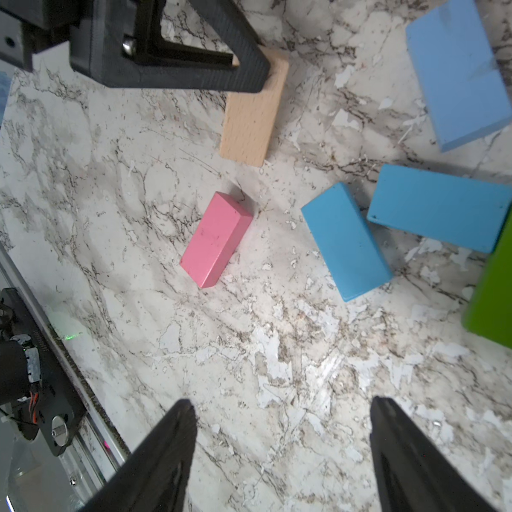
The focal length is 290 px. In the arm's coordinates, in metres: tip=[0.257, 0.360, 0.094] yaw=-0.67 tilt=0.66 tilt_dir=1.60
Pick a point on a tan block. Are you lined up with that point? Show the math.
Tan block: pixel (252, 115)
Where the gripper would land if lowered vertically: (344, 347)
Error right in the picture ≈ -0.041 m
Error up in the picture ≈ 0.124 m
Picture right, in the arm's axes = (cos(yaw), sin(yaw)) = (cos(-0.67), sin(-0.67)) = (0.784, -0.621)
Picture up, in the arm's axes = (-sin(yaw), cos(yaw)) = (0.621, 0.784)
Move = error right × picture right + error up × picture up = -0.041 × (0.784, -0.621) + 0.124 × (0.621, 0.784) = (0.045, 0.123) m
New position = tip + move = (0.257, 0.360) + (0.045, 0.123) = (0.302, 0.483) m
Distance to move = √(0.045² + 0.123²) = 0.131 m
Lined up (within 0.02 m)? 0.131 ≥ 0.02, so no
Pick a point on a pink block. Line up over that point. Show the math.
Pink block: pixel (217, 239)
Where the gripper would land if lowered vertically: (344, 347)
Error right in the picture ≈ -0.085 m
Error up in the picture ≈ 0.063 m
Picture right, in the arm's axes = (cos(yaw), sin(yaw)) = (cos(-0.67), sin(-0.67)) = (0.784, -0.621)
Picture up, in the arm's axes = (-sin(yaw), cos(yaw)) = (0.621, 0.784)
Move = error right × picture right + error up × picture up = -0.085 × (0.784, -0.621) + 0.063 × (0.621, 0.784) = (-0.028, 0.102) m
New position = tip + move = (0.257, 0.360) + (-0.028, 0.102) = (0.229, 0.462) m
Distance to move = √((-0.028)² + 0.102²) = 0.106 m
Lined up already (within 0.02 m)? 0.106 ≥ 0.02, so no
